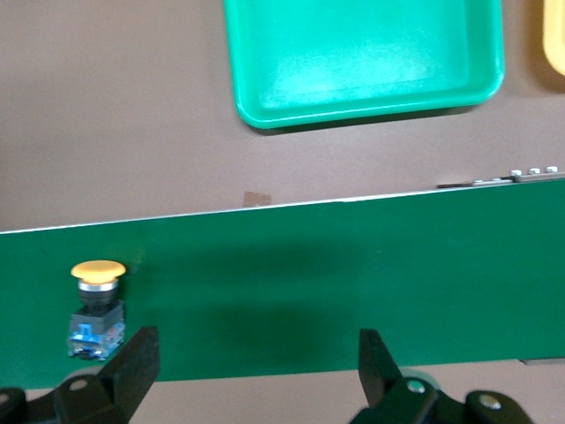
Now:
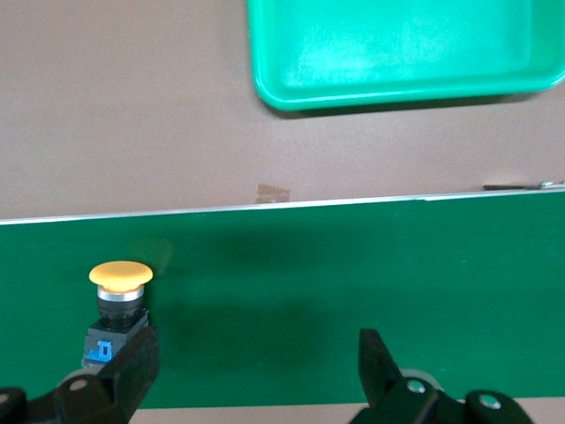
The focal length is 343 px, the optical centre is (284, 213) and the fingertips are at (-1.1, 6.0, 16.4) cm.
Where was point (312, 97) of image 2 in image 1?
[286, 117]
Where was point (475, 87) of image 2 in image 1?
[421, 103]
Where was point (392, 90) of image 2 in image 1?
[353, 108]
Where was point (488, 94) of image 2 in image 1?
[435, 107]
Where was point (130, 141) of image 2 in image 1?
[134, 159]
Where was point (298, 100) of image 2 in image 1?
[274, 119]
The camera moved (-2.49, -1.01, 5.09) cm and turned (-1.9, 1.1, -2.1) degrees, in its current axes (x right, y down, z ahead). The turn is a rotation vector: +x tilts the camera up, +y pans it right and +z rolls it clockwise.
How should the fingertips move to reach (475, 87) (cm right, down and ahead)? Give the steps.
Same point in image 1: (421, 103)
Lens distortion: small
With the camera's turn undone = (421, 103) rotated by (1.9, -1.1, 2.1) degrees = (419, 96)
Disparity in x = 419 - 475 = -56 px
Pixels from centre = 419 - 284 = 135 px
Depth = (focal length · move right - pixels from centre · move ahead) / disparity = (343 · (-2.49) - 135 · 5.09) / (-56) = (-854.07 - 687.15) / (-56) = -1541.22 / (-56) = 27.5 cm
Right of the camera ≈ 15.5 cm
Down from the camera ≈ -10.3 cm
From the fingertips = (right, down, depth) - fingertips = (15.5, -10.3, 27.5) - (-1.1, 6.0, 16.4) = (16.6, -16.3, 11.1) cm
Between the fingers? no
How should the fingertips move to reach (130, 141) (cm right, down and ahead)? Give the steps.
Same point in image 1: (134, 159)
Lens distortion: small
With the camera's turn undone = (134, 159) rotated by (1.9, -1.1, 2.1) degrees = (127, 141)
Disparity in x = 127 - 130 = -3 px, too small to triangulate
Depth ≈ 30.9 cm
Right of the camera ≈ -14.1 cm
Down from the camera ≈ -6.5 cm
From the fingertips = (right, down, depth) - fingertips = (-14.1, -6.5, 30.9) - (-1.1, 6.0, 16.4) = (-13.0, -12.5, 14.5) cm
Between the fingers? no
